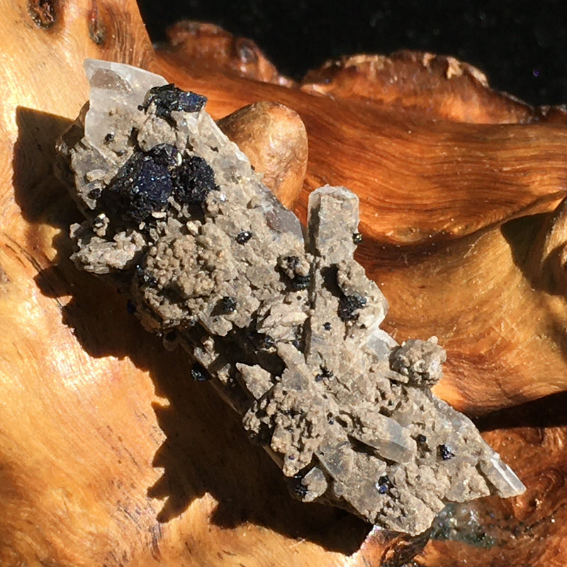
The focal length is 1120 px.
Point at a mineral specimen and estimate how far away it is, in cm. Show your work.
Position in the image: (268, 305)
Edges: (88, 60), (442, 507)
Apparent span = sqrt((442 - 88)^2 + (507 - 60)^2) = 570 px
Actual span: about 5.1 cm
Depth = focal length * actual span / apparent span = 1120 * 5.1 / 570 = 10.0 cm
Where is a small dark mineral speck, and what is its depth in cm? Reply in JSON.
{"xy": [138, 188], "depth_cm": 9.9}
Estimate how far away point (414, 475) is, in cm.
10.1
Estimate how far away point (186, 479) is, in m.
0.109
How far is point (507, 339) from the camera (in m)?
0.119
